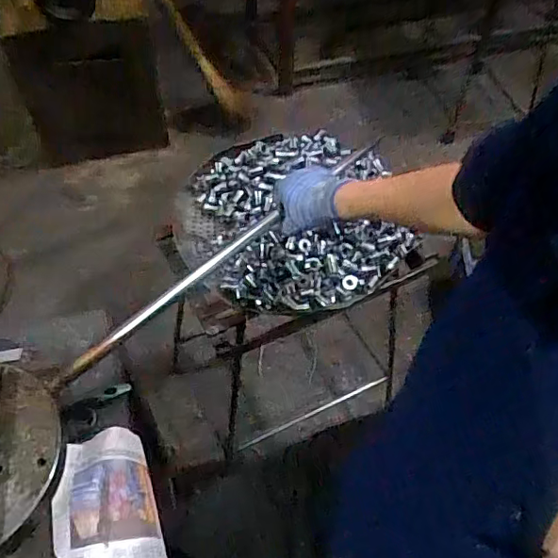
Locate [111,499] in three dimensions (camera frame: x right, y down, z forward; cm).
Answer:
(-17.4, 22.8, 55.2)

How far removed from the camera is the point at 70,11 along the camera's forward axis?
144.4cm

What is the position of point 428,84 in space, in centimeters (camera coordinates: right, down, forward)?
(62.9, -82.0, 224.0)

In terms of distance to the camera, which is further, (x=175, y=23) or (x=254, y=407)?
(x=175, y=23)

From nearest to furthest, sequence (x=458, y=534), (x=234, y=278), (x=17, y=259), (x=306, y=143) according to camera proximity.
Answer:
(x=458, y=534) → (x=234, y=278) → (x=306, y=143) → (x=17, y=259)

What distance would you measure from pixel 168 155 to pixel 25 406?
1662mm

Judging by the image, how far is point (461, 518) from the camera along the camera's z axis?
0.573m

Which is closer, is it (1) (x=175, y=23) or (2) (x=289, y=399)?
(2) (x=289, y=399)

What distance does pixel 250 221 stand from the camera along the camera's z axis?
33.57 inches

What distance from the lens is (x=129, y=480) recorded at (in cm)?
57.5

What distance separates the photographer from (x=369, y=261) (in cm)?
82.0

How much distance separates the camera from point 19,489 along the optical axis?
0.446 meters

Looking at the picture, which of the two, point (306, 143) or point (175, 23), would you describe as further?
point (175, 23)

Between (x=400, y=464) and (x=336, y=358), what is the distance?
0.899 meters

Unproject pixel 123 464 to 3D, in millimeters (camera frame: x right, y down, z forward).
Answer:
(-170, 202, 580)

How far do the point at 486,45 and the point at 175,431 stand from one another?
2.013m

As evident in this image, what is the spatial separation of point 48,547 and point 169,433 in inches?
36.88

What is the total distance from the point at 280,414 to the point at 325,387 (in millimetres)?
146

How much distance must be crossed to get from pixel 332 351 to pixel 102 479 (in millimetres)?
990

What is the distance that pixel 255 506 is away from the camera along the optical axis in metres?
0.587

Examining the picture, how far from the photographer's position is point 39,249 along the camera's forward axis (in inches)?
63.64

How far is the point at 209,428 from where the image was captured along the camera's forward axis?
1.412m

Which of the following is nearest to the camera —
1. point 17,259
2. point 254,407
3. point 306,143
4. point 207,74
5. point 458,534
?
point 458,534
